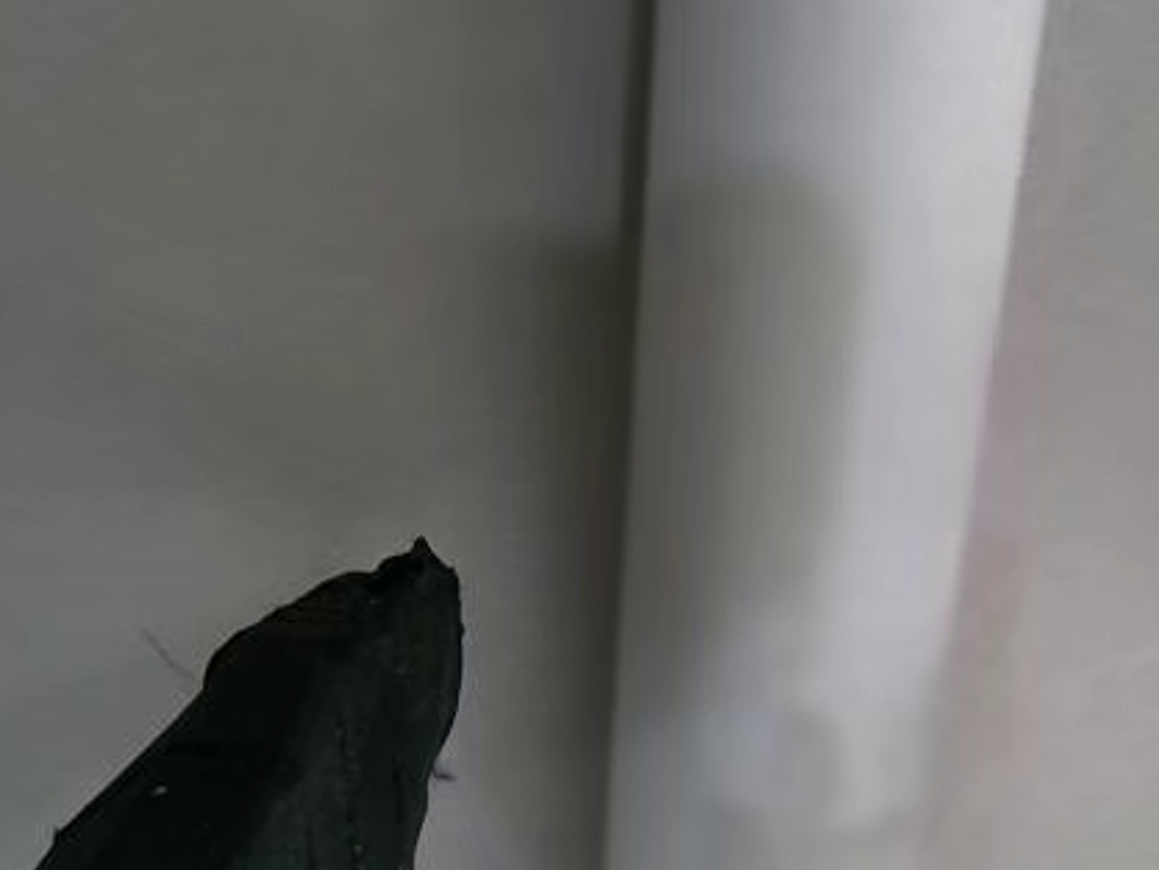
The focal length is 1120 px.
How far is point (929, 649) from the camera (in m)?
0.138
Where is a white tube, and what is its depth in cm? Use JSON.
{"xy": [801, 724], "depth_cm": 12.7}
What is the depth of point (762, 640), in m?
0.123
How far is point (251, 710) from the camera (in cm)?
7.2
